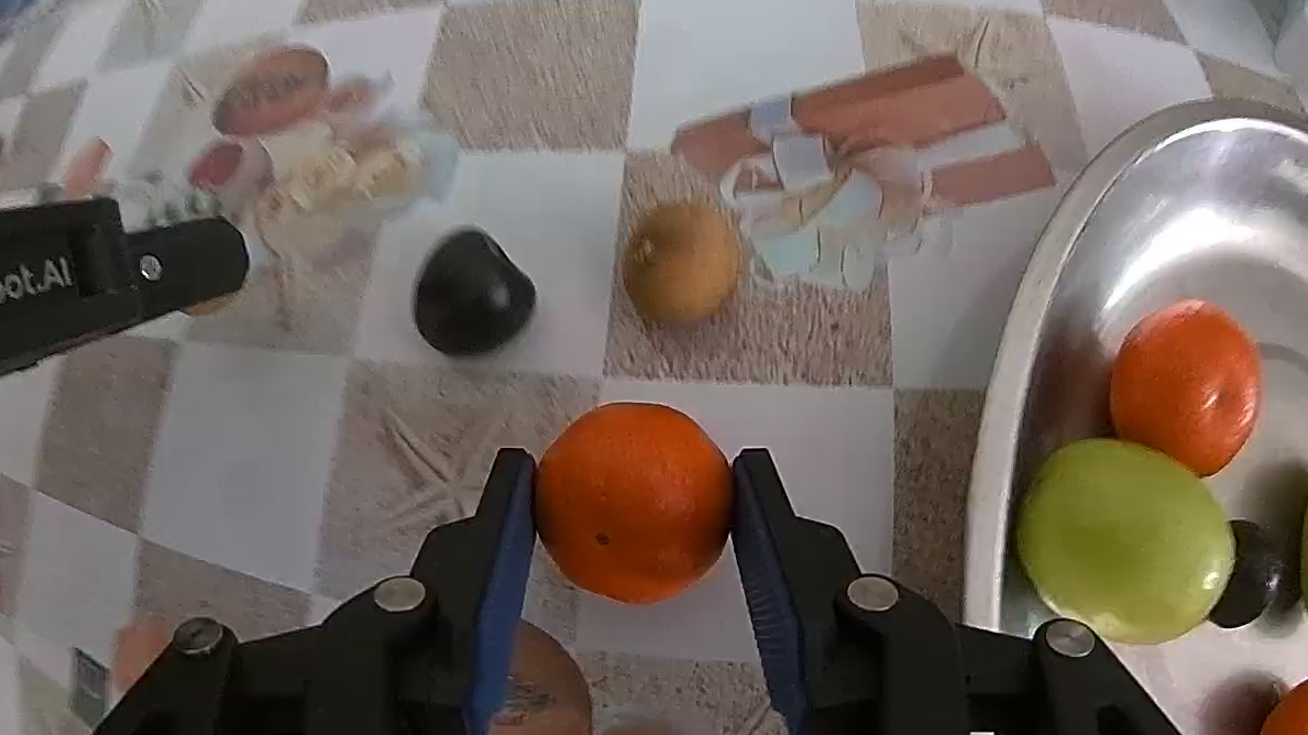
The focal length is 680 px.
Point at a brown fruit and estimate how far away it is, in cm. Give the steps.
Position in the image: (681, 261)
Edges: (682, 203), (682, 322)
Span in pixels = 322 − 203 = 119 px
Physical span ≈ 2.5 cm
Distance from the camera = focal length × physical span ÷ span in pixels = 680 × 2.5 ÷ 119 = 14.3 cm
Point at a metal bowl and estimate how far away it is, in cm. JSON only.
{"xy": [1169, 192], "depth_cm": 12.8}
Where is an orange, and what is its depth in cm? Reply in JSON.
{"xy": [631, 484], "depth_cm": 10.6}
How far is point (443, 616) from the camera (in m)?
0.076
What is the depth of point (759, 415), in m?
0.144
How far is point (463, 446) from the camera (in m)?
0.150
